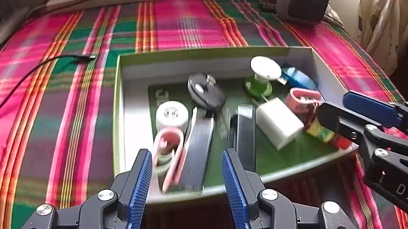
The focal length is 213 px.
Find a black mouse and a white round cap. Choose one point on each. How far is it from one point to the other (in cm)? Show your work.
Black mouse: at (207, 92), depth ≈ 19.5 cm
White round cap: at (172, 114), depth ≈ 17.7 cm
Difference across the image ≈ 3.7 cm
Depth difference = 19.5 − 17.7 = 1.8 cm
Total distance = √(difference across the image² + depth difference²) = √(3.7² + 1.8²) = 4.1 cm
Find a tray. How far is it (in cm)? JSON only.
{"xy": [131, 62], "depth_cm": 21.1}
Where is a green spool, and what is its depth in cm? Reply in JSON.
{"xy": [259, 80], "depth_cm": 21.2}
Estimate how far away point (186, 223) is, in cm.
13.7
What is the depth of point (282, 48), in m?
0.23
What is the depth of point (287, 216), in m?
0.06
